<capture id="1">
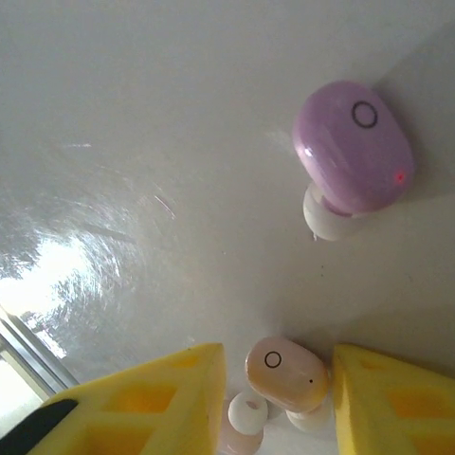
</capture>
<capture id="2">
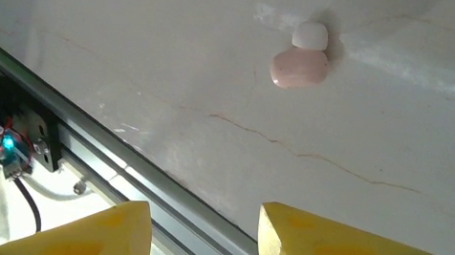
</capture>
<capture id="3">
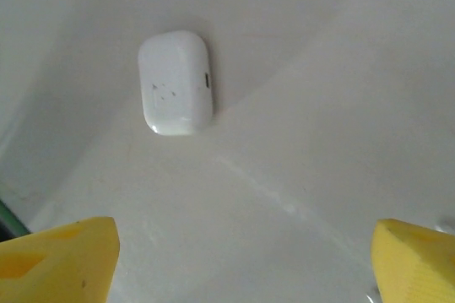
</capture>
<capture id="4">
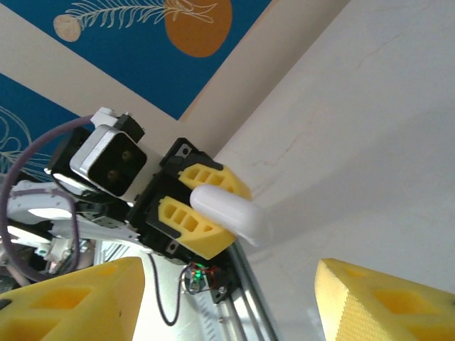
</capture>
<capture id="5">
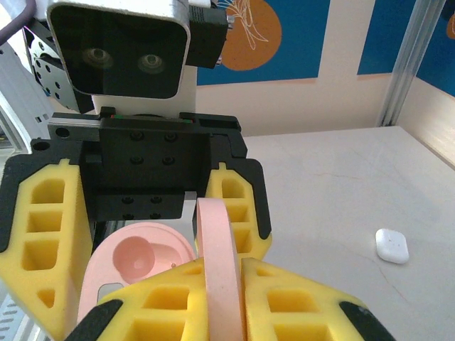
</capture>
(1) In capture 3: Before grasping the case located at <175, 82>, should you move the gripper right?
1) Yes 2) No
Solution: 2
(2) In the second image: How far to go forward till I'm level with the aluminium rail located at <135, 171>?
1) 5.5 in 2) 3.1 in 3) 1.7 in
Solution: 1
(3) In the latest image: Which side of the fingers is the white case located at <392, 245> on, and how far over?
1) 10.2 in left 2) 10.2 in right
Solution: 2
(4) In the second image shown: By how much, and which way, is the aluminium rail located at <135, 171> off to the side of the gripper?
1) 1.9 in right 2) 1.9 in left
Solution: 2
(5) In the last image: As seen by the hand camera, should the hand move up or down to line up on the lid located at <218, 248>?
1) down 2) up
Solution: 2
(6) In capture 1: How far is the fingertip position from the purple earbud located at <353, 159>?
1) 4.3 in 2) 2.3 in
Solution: 2
